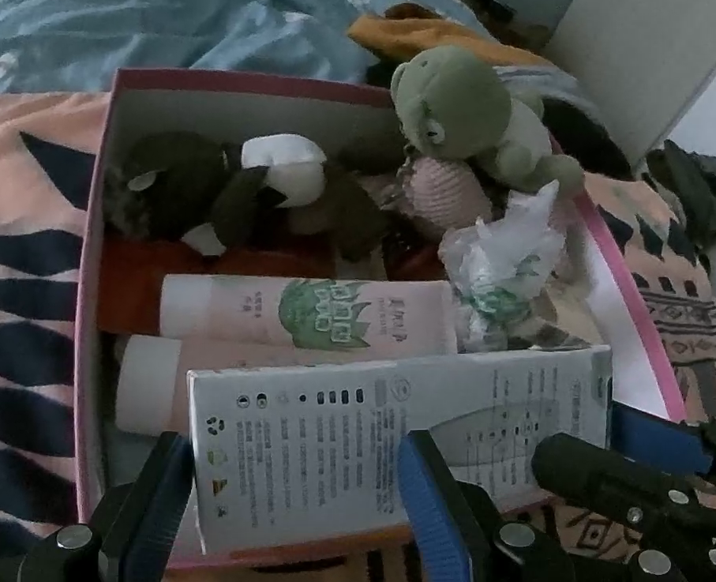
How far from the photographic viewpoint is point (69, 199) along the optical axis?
11.03 inches

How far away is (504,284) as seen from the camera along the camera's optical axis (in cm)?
21.3

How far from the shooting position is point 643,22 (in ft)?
5.00

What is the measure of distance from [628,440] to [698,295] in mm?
478

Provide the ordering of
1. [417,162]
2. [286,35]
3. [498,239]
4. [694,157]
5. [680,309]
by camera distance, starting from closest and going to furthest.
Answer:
1. [498,239]
2. [417,162]
3. [680,309]
4. [286,35]
5. [694,157]

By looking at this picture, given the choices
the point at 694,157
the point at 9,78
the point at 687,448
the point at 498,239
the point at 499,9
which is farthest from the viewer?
the point at 499,9

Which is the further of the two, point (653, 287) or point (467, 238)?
point (653, 287)

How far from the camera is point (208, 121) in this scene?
0.25m

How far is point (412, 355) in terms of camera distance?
222mm

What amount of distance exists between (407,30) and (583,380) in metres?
0.76

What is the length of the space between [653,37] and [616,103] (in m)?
0.35

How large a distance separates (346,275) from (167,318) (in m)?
0.10

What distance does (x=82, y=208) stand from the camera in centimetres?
27.8

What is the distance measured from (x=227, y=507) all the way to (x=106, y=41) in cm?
56.2

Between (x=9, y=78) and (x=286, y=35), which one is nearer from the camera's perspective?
(x=9, y=78)

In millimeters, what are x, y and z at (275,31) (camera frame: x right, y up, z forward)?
(-108, 374, 619)

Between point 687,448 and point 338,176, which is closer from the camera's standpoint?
point 687,448

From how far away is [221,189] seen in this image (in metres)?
0.22

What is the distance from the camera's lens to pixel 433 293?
9.57 inches

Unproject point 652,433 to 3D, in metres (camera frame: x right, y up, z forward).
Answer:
(0.105, -0.048, 0.143)

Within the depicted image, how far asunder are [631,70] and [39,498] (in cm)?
219.2

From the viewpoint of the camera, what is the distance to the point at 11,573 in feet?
0.19

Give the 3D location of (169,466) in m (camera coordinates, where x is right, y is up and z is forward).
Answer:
(-0.040, -0.038, 0.095)
